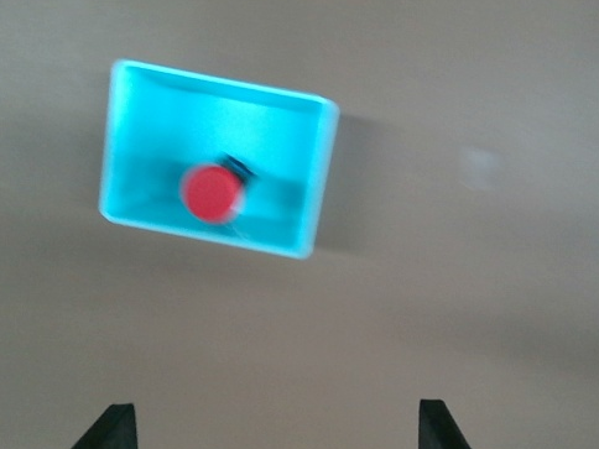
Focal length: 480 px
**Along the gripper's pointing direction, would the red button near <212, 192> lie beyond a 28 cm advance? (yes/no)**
No

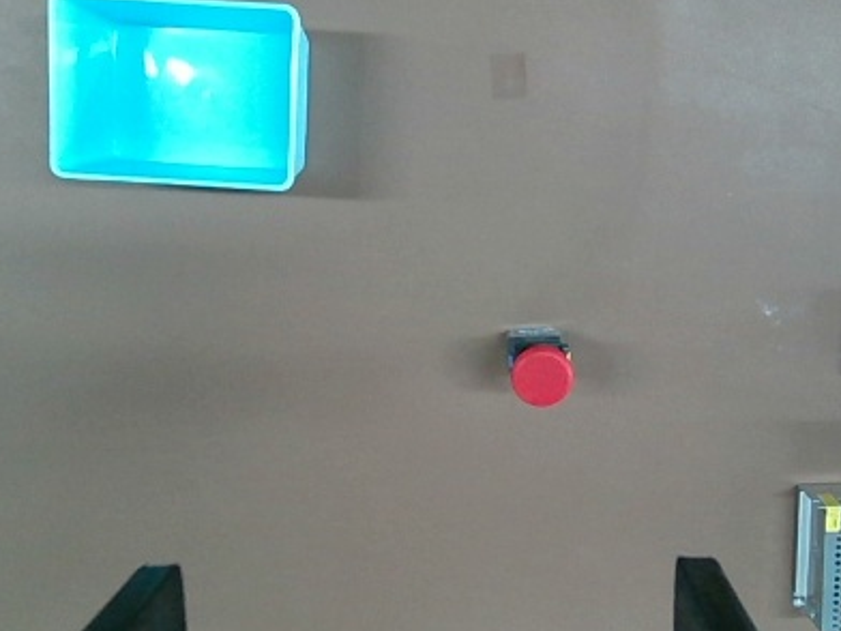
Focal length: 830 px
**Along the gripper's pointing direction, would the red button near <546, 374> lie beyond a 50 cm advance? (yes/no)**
No

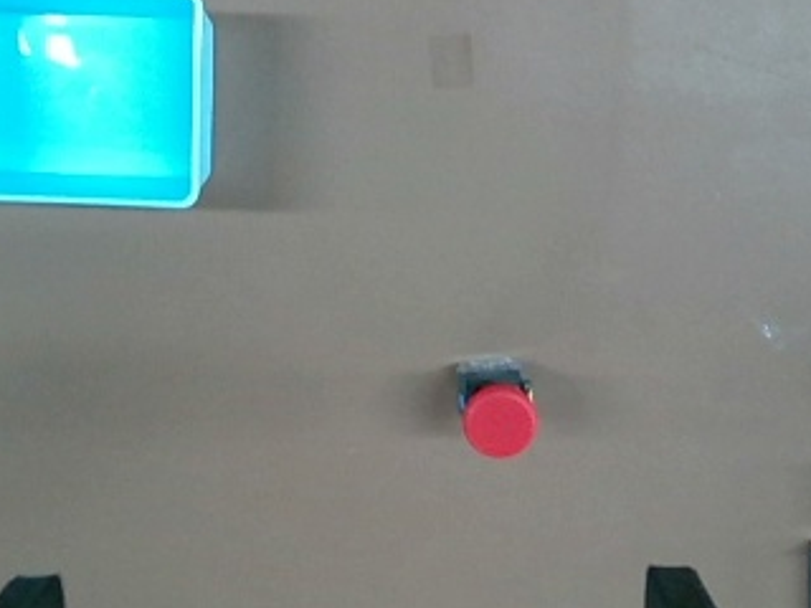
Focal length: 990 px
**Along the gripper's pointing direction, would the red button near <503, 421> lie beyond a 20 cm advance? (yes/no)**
Yes

